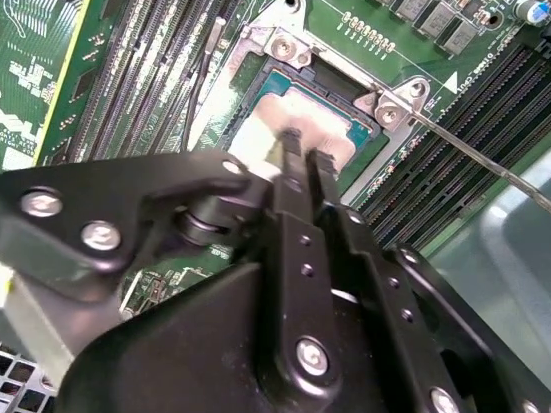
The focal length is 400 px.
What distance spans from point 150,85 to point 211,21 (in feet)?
0.11

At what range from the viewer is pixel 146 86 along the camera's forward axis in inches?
5.75

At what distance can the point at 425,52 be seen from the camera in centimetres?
14.0

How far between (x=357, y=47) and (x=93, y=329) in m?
0.12

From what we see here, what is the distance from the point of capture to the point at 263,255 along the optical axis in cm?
9.3

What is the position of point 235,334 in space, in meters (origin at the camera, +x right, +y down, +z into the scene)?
(-0.007, 0.022, 0.068)

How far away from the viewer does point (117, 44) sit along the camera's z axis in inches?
5.37

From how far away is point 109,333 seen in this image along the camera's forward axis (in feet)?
0.19

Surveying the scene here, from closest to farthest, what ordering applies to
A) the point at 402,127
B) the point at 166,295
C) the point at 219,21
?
the point at 219,21 → the point at 402,127 → the point at 166,295

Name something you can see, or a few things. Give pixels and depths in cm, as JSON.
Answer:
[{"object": "cpu", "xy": [334, 125], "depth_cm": 14.9}]

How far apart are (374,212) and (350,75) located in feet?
0.21

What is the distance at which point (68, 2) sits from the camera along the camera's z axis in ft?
0.43

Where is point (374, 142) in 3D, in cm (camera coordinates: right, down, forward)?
(4.0, -2.6, 16.0)

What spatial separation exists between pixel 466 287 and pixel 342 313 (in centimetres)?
10.8

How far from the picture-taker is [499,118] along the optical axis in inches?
6.00

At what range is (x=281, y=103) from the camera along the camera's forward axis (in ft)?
0.47

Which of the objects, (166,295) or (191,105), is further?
(166,295)

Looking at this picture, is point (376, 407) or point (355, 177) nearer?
point (376, 407)
